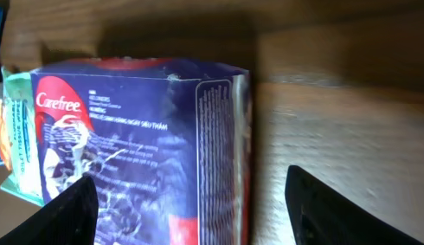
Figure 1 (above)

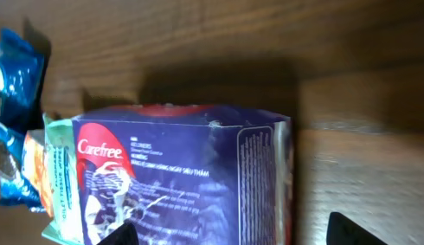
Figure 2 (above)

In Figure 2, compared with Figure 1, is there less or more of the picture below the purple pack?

Less

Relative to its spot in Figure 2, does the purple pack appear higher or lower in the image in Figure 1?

Higher

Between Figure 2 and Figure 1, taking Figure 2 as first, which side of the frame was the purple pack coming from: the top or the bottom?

The bottom

